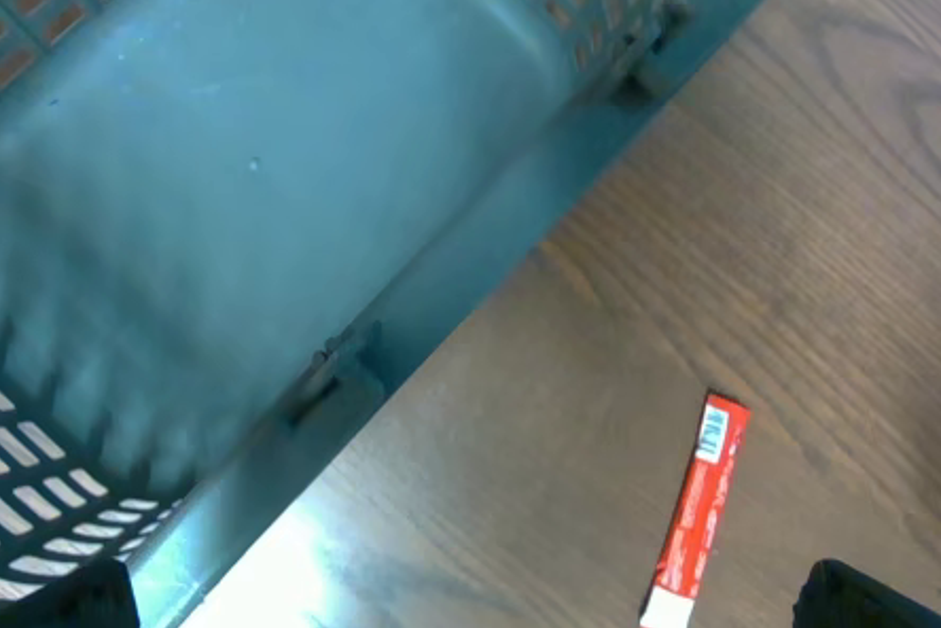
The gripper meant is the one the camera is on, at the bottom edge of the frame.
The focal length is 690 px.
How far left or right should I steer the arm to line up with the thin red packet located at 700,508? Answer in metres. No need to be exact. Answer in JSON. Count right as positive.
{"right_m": 0.15}
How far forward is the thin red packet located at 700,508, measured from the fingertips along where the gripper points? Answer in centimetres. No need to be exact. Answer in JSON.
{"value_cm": 27}
